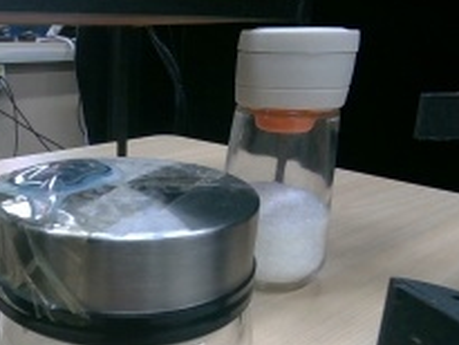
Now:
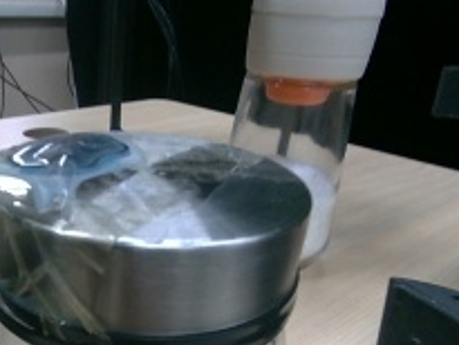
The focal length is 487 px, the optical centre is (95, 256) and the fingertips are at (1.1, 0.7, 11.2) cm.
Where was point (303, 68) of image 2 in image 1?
[287, 99]
